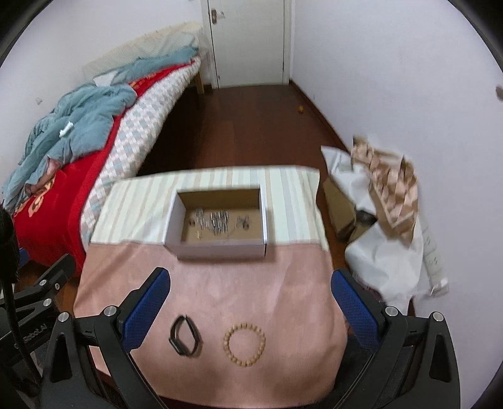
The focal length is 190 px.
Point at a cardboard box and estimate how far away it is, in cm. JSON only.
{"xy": [233, 202], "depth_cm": 41.4}
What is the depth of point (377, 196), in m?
0.713
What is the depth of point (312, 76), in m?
1.364
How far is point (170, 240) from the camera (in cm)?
34.1
